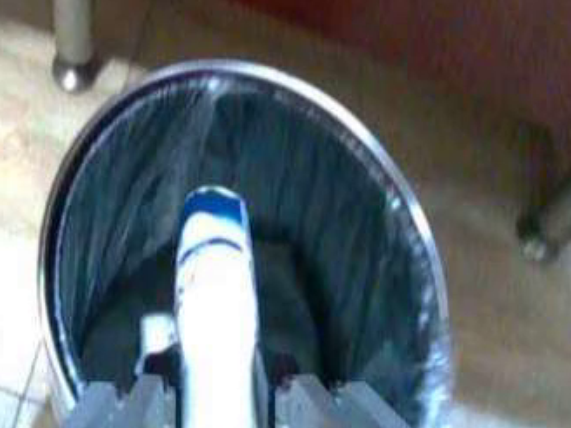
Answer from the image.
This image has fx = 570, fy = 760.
| the spot at (528, 160) z-depth | 0.865 m |
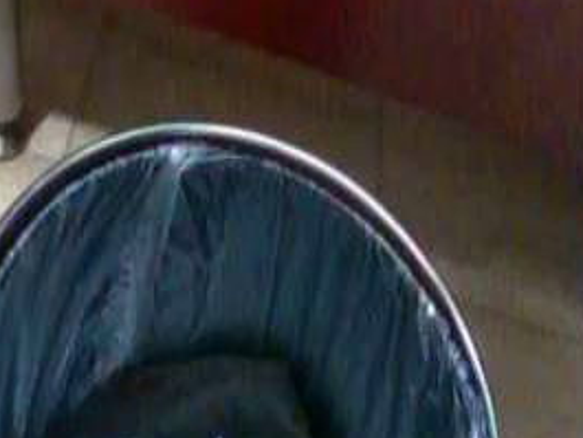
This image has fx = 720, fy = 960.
| the spot at (93, 69) z-depth | 0.737 m |
